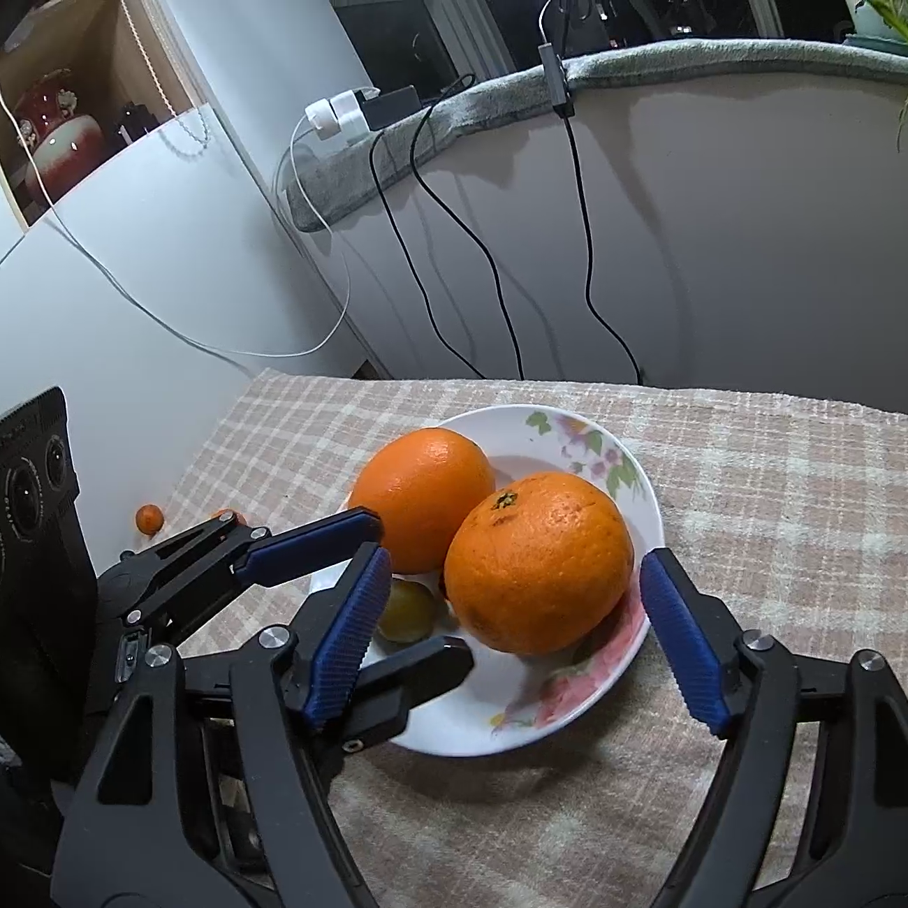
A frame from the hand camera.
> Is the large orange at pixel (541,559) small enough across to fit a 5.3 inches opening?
yes
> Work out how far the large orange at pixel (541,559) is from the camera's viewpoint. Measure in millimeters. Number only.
131
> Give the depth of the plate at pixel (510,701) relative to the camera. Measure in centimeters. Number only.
14.6
